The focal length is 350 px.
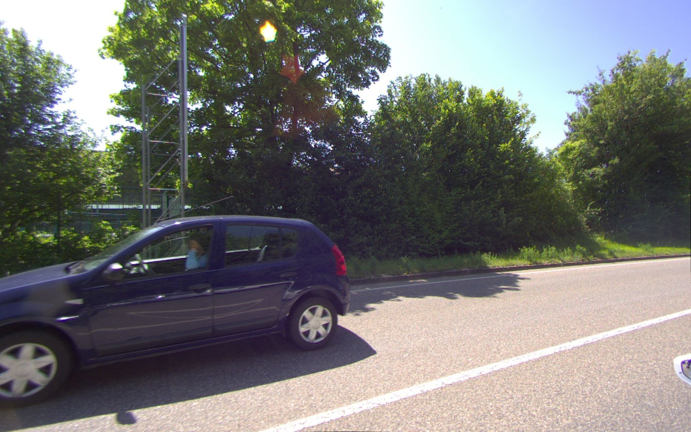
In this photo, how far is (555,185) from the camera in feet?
66.0

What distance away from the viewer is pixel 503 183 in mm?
14875

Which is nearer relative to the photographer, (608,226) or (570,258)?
(570,258)

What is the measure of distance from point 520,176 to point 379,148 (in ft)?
21.7

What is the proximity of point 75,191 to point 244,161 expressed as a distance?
183 inches

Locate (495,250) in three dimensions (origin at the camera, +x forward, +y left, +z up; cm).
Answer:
(1404, -584, -119)

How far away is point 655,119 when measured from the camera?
20.2 metres

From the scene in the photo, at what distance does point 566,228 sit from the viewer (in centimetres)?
1842

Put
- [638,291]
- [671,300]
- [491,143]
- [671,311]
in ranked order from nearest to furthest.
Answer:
[671,311] → [671,300] → [638,291] → [491,143]

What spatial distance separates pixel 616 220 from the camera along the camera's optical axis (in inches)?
833

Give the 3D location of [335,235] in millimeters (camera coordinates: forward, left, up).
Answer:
(5141, 178, -237)

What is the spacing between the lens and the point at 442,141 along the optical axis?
14.4 metres

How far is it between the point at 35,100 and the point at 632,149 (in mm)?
27495

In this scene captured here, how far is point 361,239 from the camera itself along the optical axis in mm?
4548

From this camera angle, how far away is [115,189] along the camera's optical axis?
30.6 feet

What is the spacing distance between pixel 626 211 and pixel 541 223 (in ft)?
25.3

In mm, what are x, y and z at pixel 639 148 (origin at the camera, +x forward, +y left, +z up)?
(20546, -16908, 3908)

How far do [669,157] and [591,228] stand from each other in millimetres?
7255

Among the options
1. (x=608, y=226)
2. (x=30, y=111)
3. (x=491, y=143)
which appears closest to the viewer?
(x=30, y=111)

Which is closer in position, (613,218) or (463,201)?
(463,201)

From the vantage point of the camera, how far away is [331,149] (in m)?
11.9

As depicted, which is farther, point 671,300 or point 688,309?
point 671,300

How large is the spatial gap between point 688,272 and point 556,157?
35.4 feet
